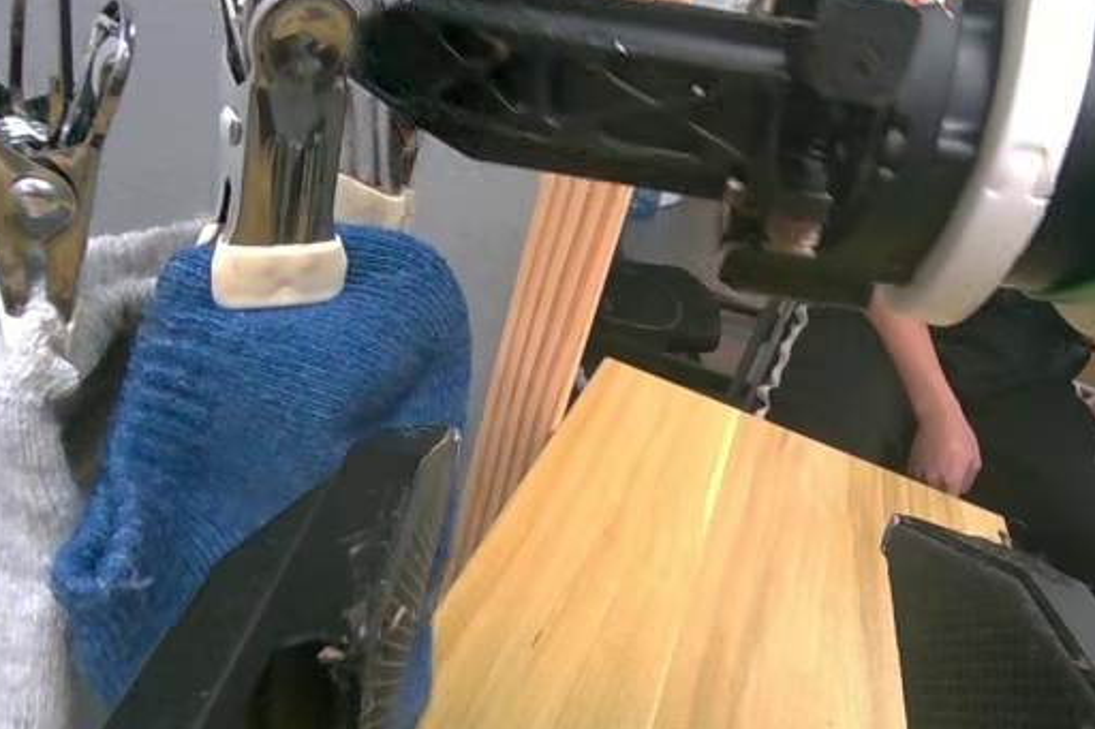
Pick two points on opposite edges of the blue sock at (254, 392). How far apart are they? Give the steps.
True span ≈ 5.1 cm
Opposite edges: (66, 541), (432, 253)
Span in the image = √((432 - 66)² + (541 - 253)²) = 466 px
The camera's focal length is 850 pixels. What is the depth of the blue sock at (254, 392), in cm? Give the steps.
Distance from the camera = focal length × true span / span in the image = 850 × 5.1 / 466 = 9.3 cm
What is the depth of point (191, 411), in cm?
9.1
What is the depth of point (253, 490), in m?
0.097
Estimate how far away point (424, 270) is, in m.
0.104
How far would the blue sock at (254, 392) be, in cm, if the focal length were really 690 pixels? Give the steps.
Distance from the camera = focal length × true span / span in the image = 690 × 5.1 / 466 = 7.6 cm
